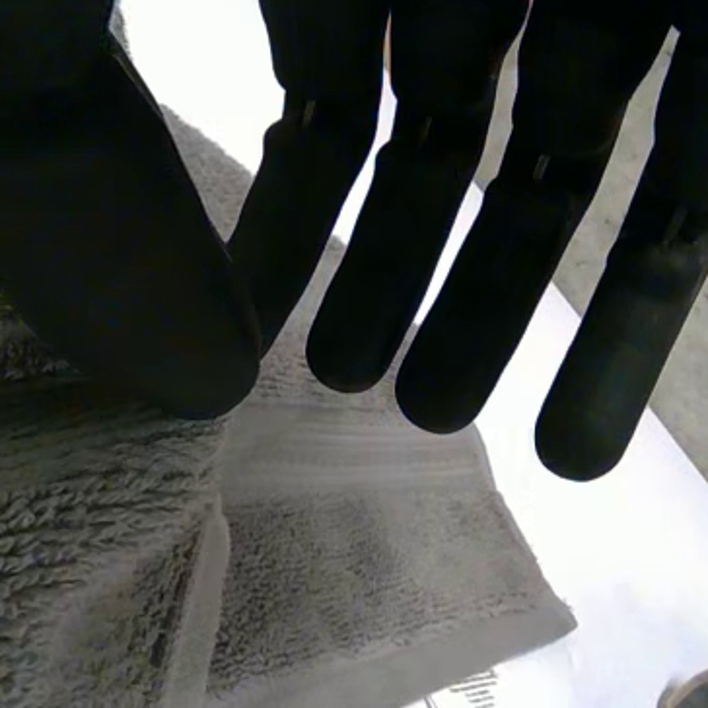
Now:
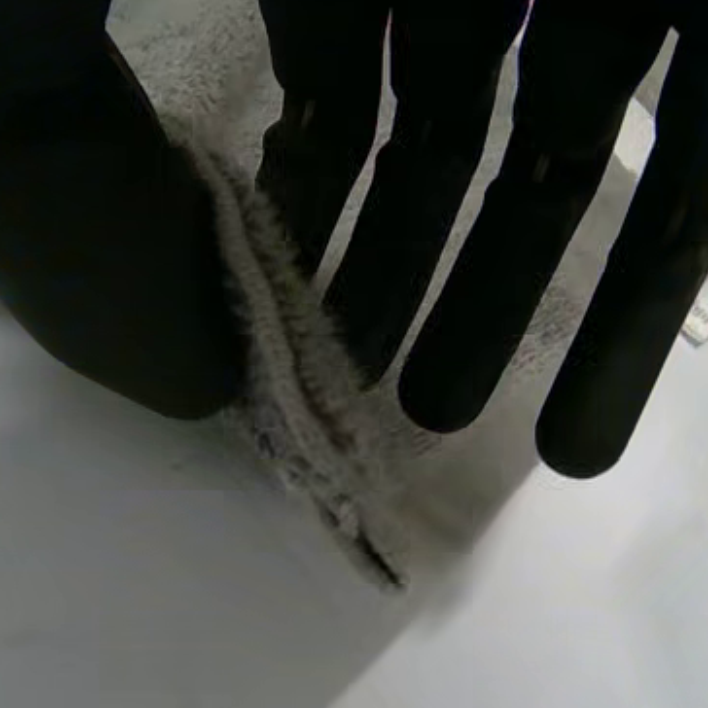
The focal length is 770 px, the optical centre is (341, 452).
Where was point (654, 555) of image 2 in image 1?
out of view
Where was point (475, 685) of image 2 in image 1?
out of view
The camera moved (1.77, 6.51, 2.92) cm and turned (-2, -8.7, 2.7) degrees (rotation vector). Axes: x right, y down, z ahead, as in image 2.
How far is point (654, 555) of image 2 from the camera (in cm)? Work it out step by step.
Same point in image 1: out of view, so can't triangulate
Estimated depth ~ 21.6 cm
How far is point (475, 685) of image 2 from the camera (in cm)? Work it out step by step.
Same point in image 1: out of view, so can't triangulate
Estimated depth ~ 15.3 cm
